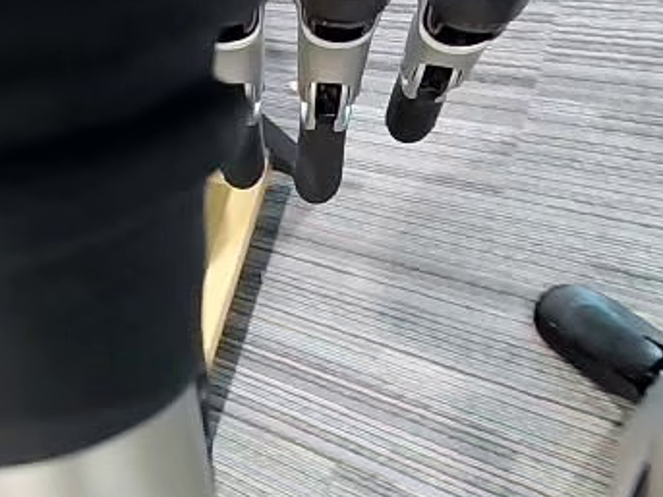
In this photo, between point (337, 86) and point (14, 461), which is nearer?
point (14, 461)

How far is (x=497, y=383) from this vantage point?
57.7cm

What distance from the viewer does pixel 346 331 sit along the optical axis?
0.628 m

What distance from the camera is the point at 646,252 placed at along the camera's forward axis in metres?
0.552

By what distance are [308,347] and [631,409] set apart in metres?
0.304

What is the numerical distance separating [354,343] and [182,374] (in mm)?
570

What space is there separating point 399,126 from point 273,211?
0.492 meters

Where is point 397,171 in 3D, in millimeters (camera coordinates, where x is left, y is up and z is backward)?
(-69, 84, -629)

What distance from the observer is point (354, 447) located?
2.010 ft

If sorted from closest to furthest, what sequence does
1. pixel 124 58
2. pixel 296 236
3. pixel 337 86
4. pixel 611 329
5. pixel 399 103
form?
pixel 124 58 < pixel 337 86 < pixel 399 103 < pixel 611 329 < pixel 296 236

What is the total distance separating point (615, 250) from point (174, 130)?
1.892 ft

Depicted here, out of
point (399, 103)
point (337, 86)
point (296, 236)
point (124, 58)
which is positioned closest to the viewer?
point (124, 58)

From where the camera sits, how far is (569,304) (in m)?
0.553

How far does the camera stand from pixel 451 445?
23.00 inches

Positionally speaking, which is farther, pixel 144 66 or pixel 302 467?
pixel 302 467

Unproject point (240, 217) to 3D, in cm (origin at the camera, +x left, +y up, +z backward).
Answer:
(9.2, 3.2, -57.7)

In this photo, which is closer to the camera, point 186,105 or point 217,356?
point 186,105

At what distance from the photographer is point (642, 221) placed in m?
0.555

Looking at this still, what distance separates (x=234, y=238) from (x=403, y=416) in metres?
0.245

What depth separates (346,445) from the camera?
0.615 meters

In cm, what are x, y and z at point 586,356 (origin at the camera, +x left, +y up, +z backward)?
(-22.3, -9.4, -54.3)

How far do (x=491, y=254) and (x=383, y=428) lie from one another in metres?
0.205

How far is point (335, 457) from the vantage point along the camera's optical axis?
61.7 centimetres
